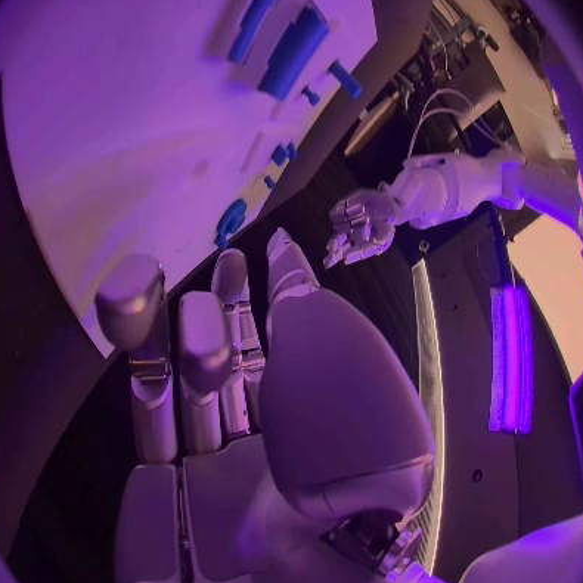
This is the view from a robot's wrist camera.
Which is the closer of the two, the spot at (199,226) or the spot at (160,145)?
the spot at (160,145)
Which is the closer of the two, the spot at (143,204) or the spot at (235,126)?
the spot at (143,204)
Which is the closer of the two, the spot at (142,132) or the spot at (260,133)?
the spot at (142,132)
